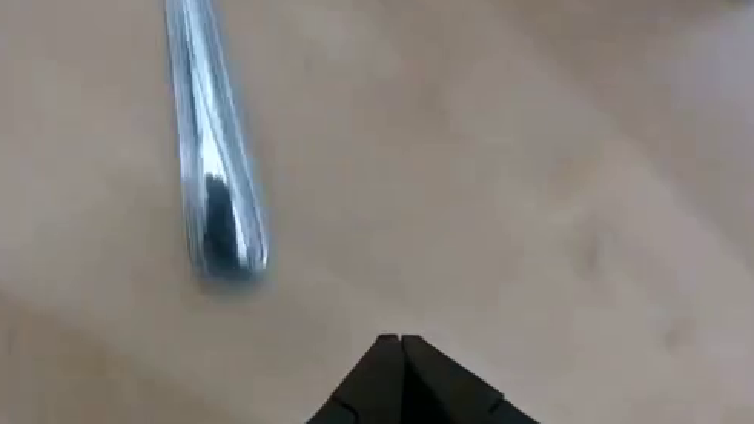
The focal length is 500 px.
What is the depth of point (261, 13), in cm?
13.2
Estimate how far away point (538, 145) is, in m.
0.162
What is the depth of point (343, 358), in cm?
14.5
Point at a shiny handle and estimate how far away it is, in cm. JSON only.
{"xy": [220, 188], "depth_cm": 13.2}
